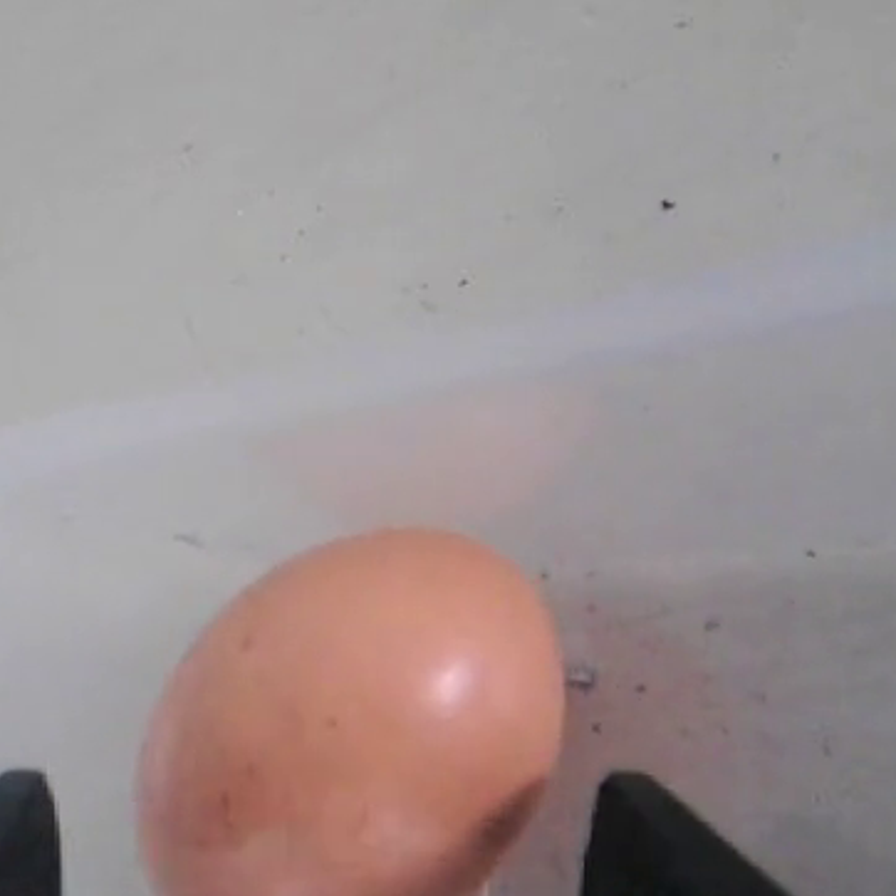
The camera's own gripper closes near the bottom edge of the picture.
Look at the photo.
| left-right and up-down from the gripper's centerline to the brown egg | right: 0.003 m, then up: 0.011 m |
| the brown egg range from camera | 0.121 m |
